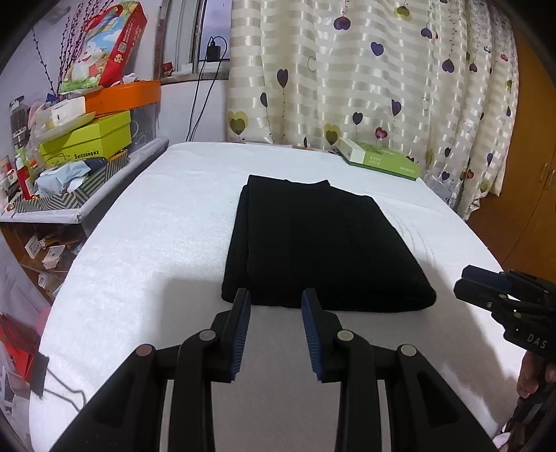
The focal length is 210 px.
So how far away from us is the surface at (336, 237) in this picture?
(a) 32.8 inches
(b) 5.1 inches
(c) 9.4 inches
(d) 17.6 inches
c
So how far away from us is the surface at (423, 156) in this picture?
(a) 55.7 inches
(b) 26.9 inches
b
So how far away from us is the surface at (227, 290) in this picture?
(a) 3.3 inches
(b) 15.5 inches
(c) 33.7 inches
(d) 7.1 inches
d
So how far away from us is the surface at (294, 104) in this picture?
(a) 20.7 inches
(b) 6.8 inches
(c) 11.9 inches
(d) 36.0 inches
a
